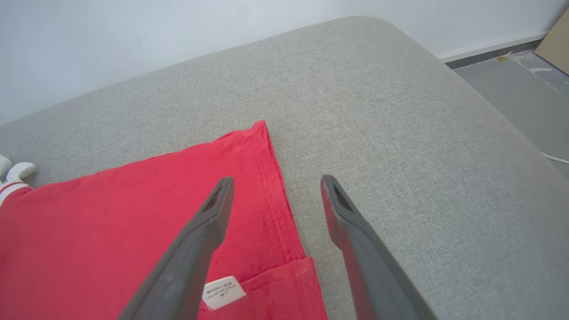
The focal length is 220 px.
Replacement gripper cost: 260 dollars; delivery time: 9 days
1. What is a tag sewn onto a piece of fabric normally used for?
It normally gives information such as the brand, size, material or care instructions.
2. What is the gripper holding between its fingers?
Nothing, the gripper is open.
3. Which sits further from the lens, the point at pixel (511, 84) or the point at pixel (134, 213)?
The point at pixel (511, 84) is further.
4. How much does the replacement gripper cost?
The replacement gripper costs 260 dollars.
5. Please tell me whether point (359, 234) or point (184, 107) is farther from the camera.
Point (184, 107) is deeper.
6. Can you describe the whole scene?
A piece of red fabric with a small white tag lies on a grey surface with a rounded corner. Two dark gripper fingers reach in from the bottom of the view. A pale wall runs along the back, and part of a brown object shows at the upper right.
